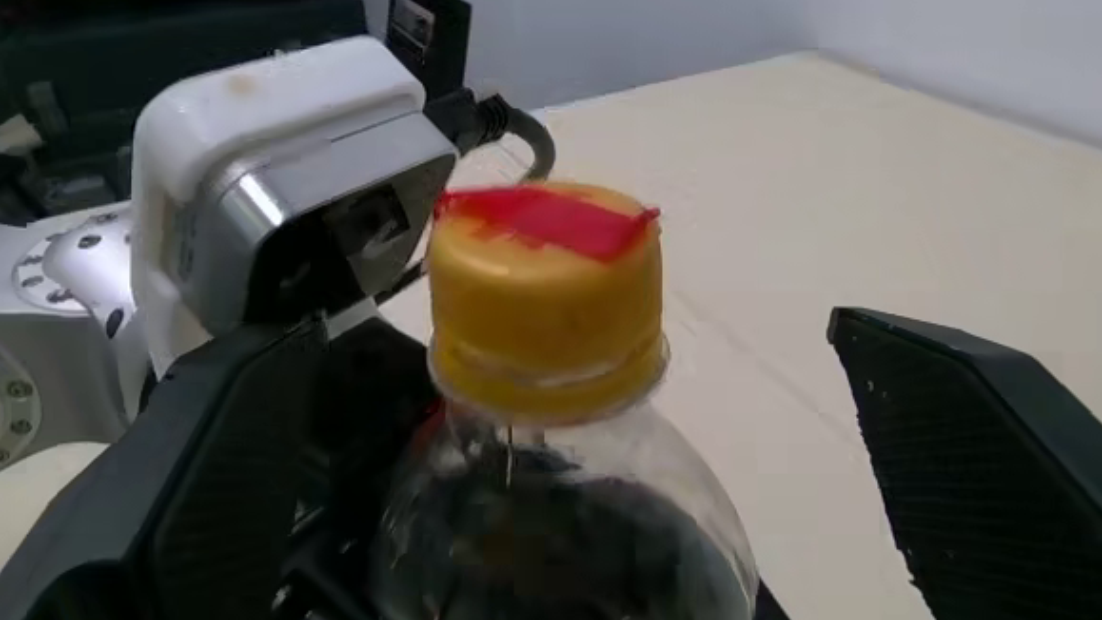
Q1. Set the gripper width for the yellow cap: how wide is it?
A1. 2.7cm

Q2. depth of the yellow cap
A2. 8.0cm

